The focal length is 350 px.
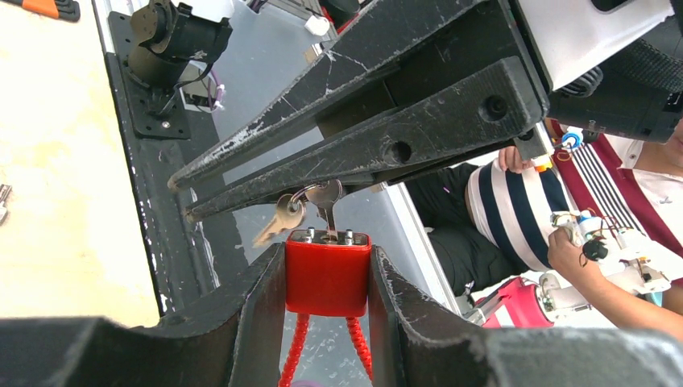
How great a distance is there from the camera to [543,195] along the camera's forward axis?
942mm

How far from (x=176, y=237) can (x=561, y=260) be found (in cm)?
83.6

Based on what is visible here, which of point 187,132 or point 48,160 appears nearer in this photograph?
point 48,160

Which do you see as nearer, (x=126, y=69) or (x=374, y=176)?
(x=374, y=176)

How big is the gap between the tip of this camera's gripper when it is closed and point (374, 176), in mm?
38

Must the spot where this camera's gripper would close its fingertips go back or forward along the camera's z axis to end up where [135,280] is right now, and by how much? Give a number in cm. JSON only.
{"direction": "forward", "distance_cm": 20.6}

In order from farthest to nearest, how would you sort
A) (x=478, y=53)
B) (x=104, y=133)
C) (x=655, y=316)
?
(x=655, y=316) > (x=104, y=133) > (x=478, y=53)

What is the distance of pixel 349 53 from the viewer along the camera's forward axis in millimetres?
113

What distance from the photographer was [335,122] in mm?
136

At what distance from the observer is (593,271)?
76.8cm

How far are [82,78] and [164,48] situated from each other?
12.1cm

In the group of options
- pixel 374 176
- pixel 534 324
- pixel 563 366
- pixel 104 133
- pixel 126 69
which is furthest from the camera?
pixel 534 324

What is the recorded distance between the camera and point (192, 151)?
1.537 ft

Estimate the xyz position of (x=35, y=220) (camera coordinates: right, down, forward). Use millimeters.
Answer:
(-291, 22, 320)

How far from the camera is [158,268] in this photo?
373 millimetres

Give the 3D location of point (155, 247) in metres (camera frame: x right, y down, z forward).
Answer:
(-0.212, 0.057, 0.380)

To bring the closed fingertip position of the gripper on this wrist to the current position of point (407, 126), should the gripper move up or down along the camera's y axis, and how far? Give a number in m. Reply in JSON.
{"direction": "up", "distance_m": 0.047}

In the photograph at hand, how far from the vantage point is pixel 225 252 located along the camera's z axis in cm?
43.1

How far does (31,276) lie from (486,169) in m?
1.096

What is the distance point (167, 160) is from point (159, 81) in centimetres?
10.5

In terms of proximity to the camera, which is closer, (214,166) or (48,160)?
(214,166)

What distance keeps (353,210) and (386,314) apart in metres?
0.581

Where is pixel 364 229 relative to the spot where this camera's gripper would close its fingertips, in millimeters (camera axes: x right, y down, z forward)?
(41, 38, 505)

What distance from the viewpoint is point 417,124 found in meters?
0.113

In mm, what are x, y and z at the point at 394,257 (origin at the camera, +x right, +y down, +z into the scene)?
(93, 120, 684)

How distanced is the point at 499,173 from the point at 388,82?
1.030 m

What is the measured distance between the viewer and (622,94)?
0.146 m
